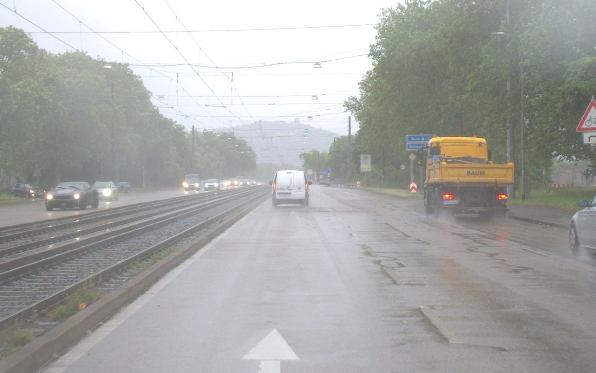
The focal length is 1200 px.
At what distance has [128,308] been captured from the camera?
1347 cm

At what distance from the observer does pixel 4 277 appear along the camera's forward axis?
18.1 m

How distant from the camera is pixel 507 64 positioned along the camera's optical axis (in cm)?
6802

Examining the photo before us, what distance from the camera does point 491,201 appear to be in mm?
41601

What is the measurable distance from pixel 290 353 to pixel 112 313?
2.90 metres

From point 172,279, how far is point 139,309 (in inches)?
155

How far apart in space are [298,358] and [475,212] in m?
31.1

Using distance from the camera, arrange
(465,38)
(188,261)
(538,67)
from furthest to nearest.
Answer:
1. (465,38)
2. (538,67)
3. (188,261)

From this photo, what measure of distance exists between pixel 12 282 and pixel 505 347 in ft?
31.7

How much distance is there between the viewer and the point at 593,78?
135 feet

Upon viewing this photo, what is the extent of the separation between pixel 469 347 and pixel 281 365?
1.99m

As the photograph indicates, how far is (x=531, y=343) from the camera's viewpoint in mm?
10883

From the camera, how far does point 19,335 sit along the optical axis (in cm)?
1054

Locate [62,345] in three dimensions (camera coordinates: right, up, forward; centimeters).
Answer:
(-199, -133, 1020)

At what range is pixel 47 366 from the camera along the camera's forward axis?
30.7ft

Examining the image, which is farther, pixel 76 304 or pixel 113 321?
pixel 76 304

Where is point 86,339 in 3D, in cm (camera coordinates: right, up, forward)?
(-194, -140, 1108)

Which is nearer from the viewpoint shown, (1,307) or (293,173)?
(1,307)

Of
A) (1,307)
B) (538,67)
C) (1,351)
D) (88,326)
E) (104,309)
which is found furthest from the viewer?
(538,67)

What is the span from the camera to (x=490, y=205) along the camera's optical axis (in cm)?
4071

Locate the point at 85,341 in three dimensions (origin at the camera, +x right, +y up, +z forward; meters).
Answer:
(-1.92, -1.39, 10.91)

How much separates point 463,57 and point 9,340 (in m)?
69.8

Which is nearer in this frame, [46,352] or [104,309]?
[46,352]
